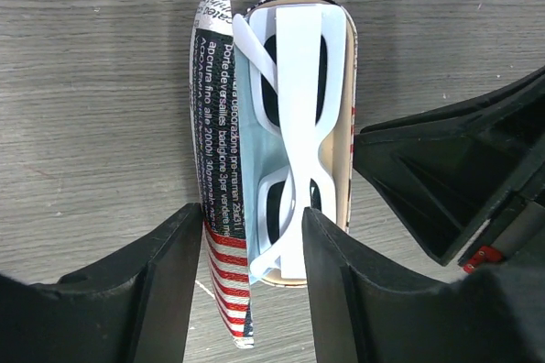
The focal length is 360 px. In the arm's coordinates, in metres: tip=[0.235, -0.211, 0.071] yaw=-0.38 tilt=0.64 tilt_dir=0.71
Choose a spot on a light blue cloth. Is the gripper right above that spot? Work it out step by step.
Light blue cloth: pixel (265, 157)
Where the gripper would land: (250, 212)
Gap right in the image ≈ 0.017 m
Gap up in the image ≈ 0.013 m
Image right, in the arm's axes = (cos(yaw), sin(yaw)) = (cos(-0.38), sin(-0.38)) = (0.929, -0.371)
Image up, in the arm's axes = (-sin(yaw), cos(yaw)) = (0.371, 0.929)
Move = gap right * image right + gap up * image up = 0.017 * (0.929, -0.371) + 0.013 * (0.371, 0.929) = (0.021, 0.006) m
New position = tip + move = (0.235, -0.211) + (0.021, 0.006) = (0.256, -0.205) m
Distance to move = sqrt(0.021^2 + 0.006^2) = 0.022 m
Lined up (within 0.02 m)? 0.022 >= 0.02, so no
